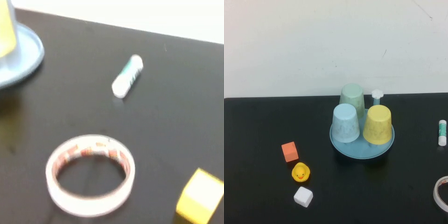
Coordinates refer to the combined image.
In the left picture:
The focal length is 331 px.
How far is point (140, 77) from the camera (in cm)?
54.1
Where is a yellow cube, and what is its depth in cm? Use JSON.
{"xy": [201, 197], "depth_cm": 33.9}
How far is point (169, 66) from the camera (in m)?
0.58
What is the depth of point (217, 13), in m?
0.64
